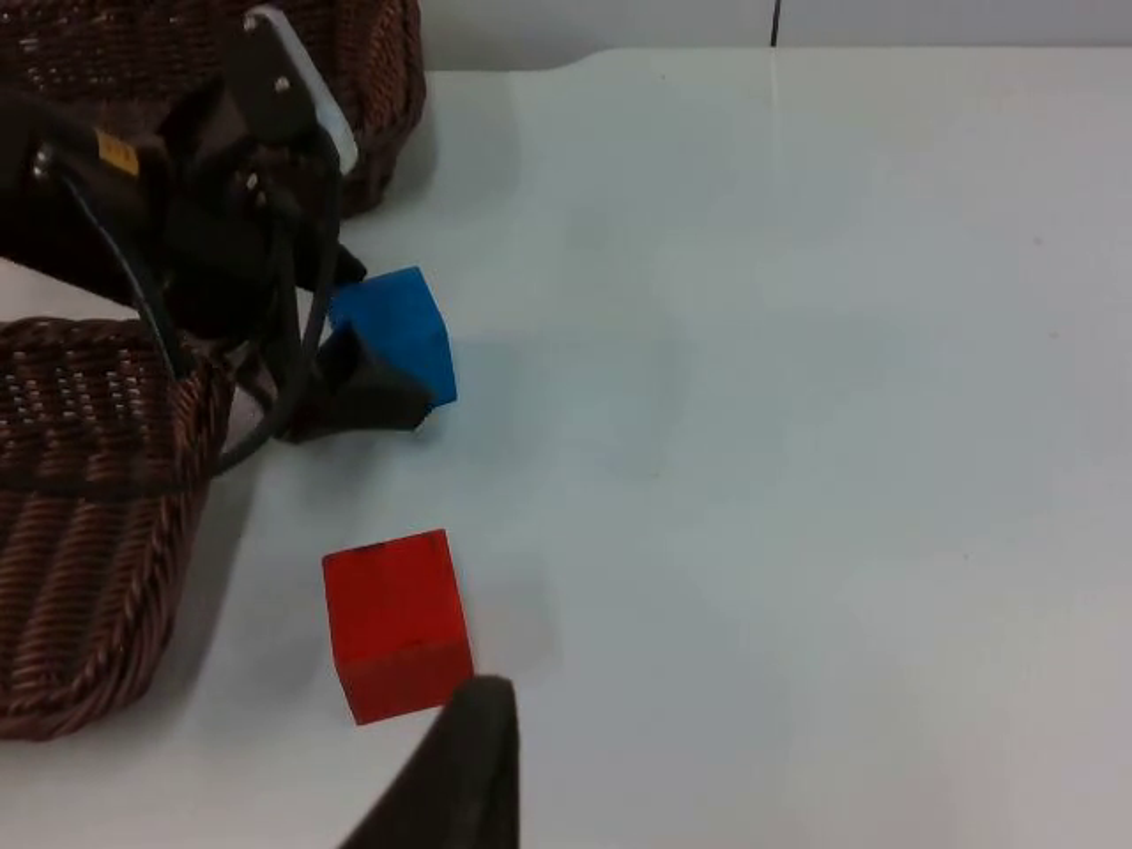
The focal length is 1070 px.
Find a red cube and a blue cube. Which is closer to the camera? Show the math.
Red cube: pixel (398, 623), depth ≈ 39.0 cm
Blue cube: pixel (398, 335), depth ≈ 48.4 cm
Compare the depths: 39.0 < 48.4
Answer: red cube
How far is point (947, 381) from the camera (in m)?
0.523
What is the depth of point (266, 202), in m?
0.419
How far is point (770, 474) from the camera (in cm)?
49.0
